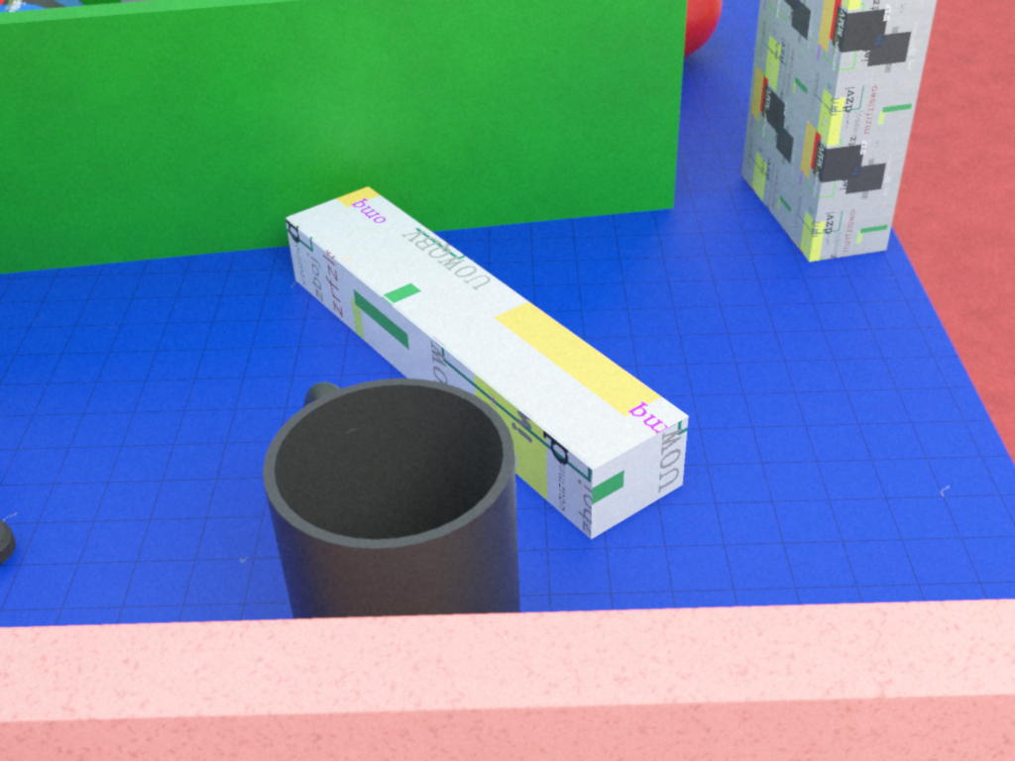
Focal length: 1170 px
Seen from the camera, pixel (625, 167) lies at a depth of 571 mm.
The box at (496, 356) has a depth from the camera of 441 mm.
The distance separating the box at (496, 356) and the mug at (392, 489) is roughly 94 mm.
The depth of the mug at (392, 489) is 364 mm.
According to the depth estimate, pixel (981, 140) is 2524 mm from the camera.
